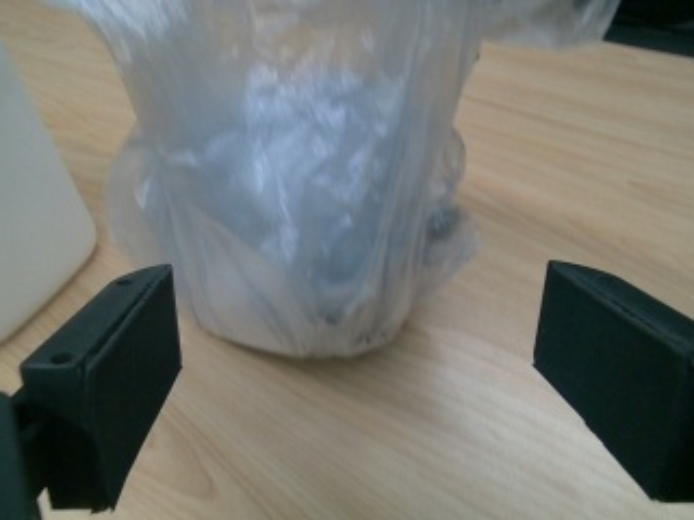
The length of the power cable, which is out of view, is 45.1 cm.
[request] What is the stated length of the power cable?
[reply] 45.1 cm
[request] Judging from the image, how far is the spot at pixel column 256, row 165 from the bag at column 315, row 185? Use a full sentence.
[reply] The spot at pixel column 256, row 165 and the bag at column 315, row 185 sit about 2.5 centimetres from each other.
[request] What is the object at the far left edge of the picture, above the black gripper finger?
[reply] It is a smooth, off-white object with a rounded corner, only partly in view.
[request] Which lies at the greater depth: the spot at pixel column 567, row 150 or the spot at pixel column 322, row 219? Use a full sentence.
[reply] Of the two, the spot at pixel column 567, row 150 and the spot at pixel column 322, row 219, the farther is the spot at pixel column 567, row 150.
[request] Let me check the distance from the spot at pixel column 109, row 243 to the spot at pixel column 643, row 178. Use a full sentence.
[reply] The distance of the spot at pixel column 109, row 243 from the spot at pixel column 643, row 178 is about 34.5 centimetres.
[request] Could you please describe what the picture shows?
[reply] The picture shows a crumpled, translucent plastic bag on a light wood-grain surface, with two black gripper fingers in the foreground and part of an off-white object at the left.
[request] Now find how far the spot at pixel column 263, row 488 is from the spot at pixel column 322, row 219. Use a full sentence.
[reply] As the crow flies, the spot at pixel column 322, row 219 to the spot at pixel column 263, row 488 is 11.6 centimetres.
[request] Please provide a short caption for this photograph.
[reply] Translucent plastic bag between gripper fingers
